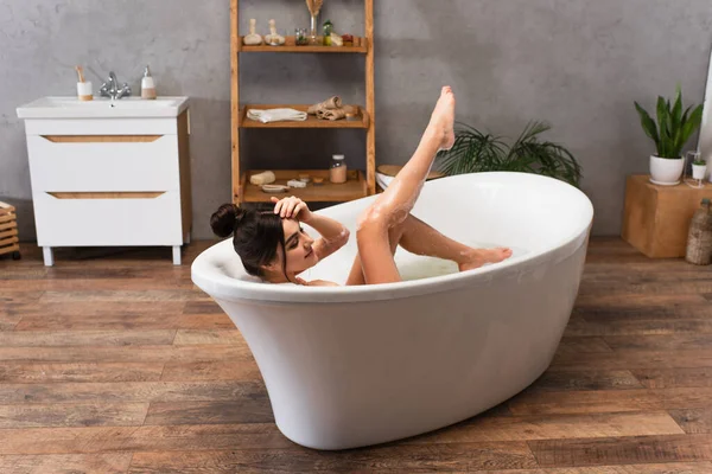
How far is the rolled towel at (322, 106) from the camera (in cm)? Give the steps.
Endpoints: (306, 110), (341, 100)
Actual size ≈ 16.5 cm
Size in the image = sqrt((341 - 306)^2 + (110 - 100)^2) = 36 px
Focal length ≈ 800 px
Distance = focal length * actual size / size in the image = 800 * 16.5 / 36 = 366.7 cm
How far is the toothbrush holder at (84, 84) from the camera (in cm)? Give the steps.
Endpoints: (79, 65), (83, 100)
Actual size ≈ 16.2 cm
Size in the image = sqrt((83 - 79)^2 + (100 - 65)^2) = 35 px
Distance = focal length * actual size / size in the image = 800 * 16.2 / 35 = 370.3 cm
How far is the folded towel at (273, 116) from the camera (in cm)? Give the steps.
Endpoints: (246, 116), (307, 114)
Actual size ≈ 27.9 cm
Size in the image = sqrt((307 - 246)^2 + (116 - 114)^2) = 61 px
Distance = focal length * actual size / size in the image = 800 * 27.9 / 61 = 365.9 cm
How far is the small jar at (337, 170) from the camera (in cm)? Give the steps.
Endpoints: (338, 154), (338, 183)
Actual size ≈ 14.2 cm
Size in the image = 183 - 154 = 29 px
Distance = focal length * actual size / size in the image = 800 * 14.2 / 29 = 391.7 cm
